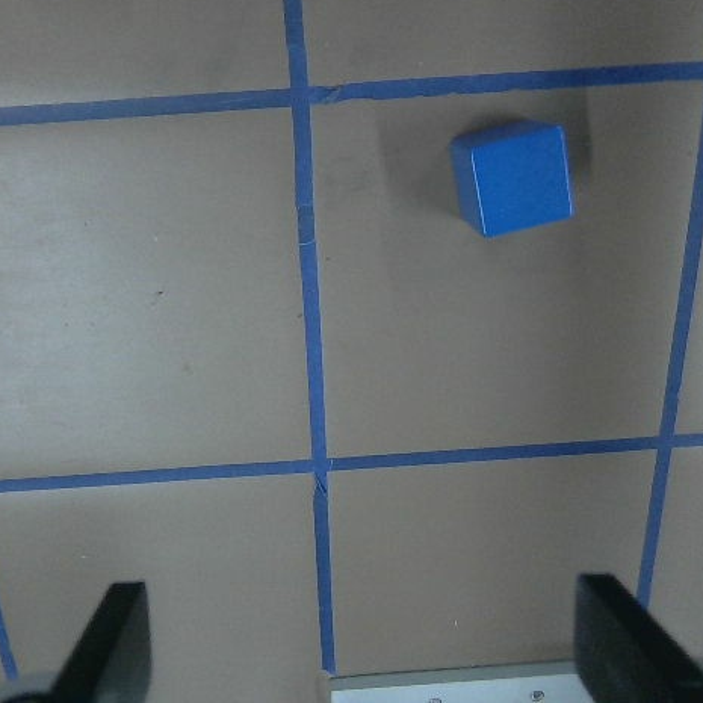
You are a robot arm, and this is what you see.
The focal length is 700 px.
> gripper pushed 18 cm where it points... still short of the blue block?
yes
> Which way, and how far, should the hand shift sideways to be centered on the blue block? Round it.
right 9 cm
